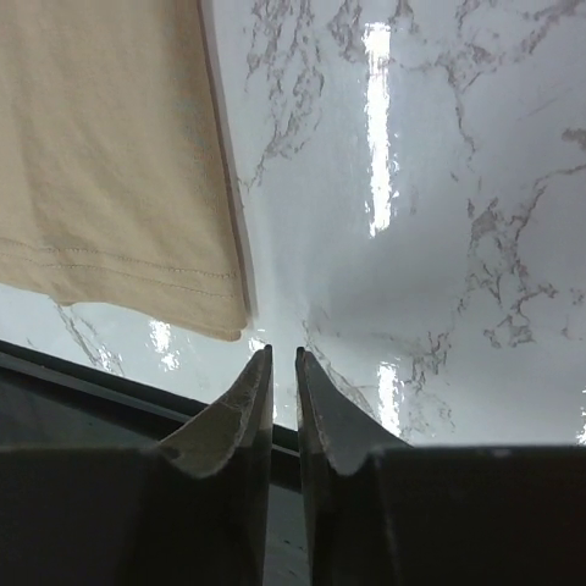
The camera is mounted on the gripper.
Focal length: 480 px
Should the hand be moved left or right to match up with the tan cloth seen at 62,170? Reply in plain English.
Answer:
The tan cloth seen at 62,170 lies to the gripper's left.
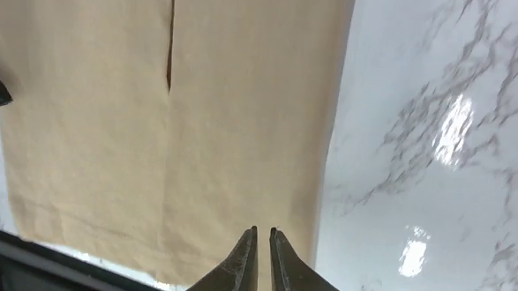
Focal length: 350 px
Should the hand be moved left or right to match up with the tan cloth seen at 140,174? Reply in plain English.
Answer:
The tan cloth seen at 140,174 lies to the gripper's left.
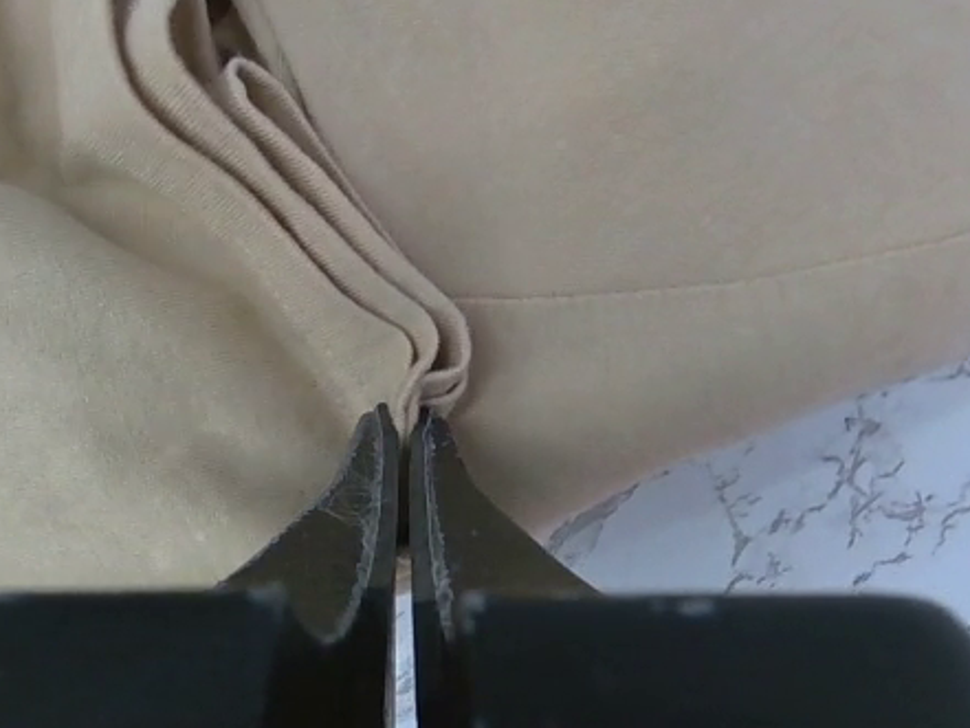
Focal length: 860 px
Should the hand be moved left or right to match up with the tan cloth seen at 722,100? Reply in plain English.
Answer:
The tan cloth seen at 722,100 lies to the gripper's right.
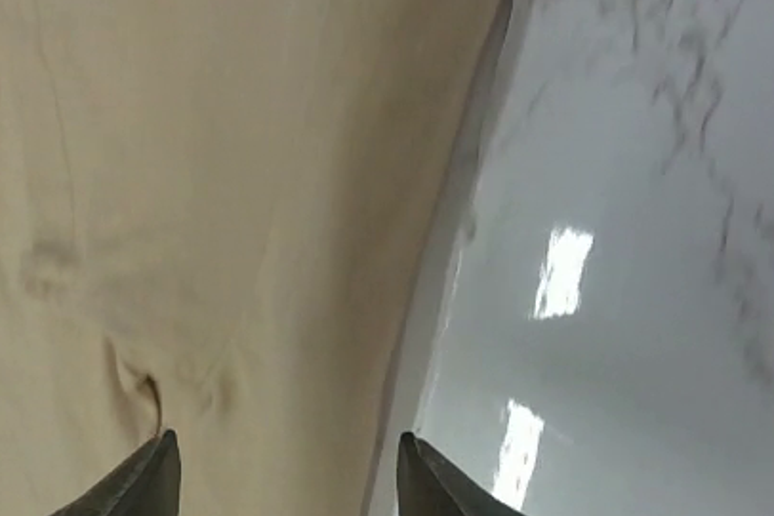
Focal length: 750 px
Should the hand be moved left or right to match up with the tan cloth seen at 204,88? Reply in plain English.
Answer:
The tan cloth seen at 204,88 lies to the gripper's left.
